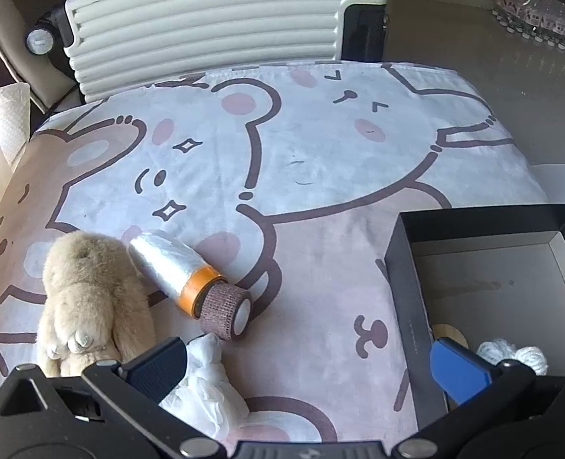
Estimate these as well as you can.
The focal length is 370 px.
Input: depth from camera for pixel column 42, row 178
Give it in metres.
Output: 0.442 m.
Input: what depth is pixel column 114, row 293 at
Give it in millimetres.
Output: 268 mm.
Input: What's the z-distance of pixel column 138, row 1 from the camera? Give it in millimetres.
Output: 411 mm.
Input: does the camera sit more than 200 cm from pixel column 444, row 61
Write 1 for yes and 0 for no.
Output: 0
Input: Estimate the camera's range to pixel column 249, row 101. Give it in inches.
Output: 18.9 in.
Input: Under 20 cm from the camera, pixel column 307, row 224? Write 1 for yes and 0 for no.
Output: 0
